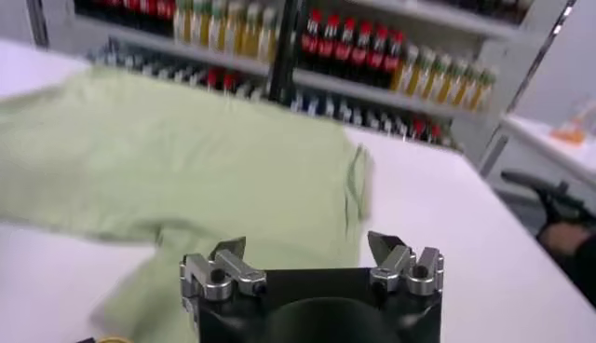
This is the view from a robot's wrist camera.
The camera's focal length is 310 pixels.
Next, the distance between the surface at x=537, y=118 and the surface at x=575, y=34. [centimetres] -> Somewhere around 49.6 centimetres.
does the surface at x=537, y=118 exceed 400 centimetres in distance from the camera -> No
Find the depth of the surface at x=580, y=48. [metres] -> Estimated at 1.725 metres.
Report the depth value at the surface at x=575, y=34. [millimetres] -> Around 1683 millimetres.
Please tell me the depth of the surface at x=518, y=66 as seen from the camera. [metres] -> About 1.384 metres.
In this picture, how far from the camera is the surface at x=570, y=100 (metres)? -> I'd estimate 1.906 metres.
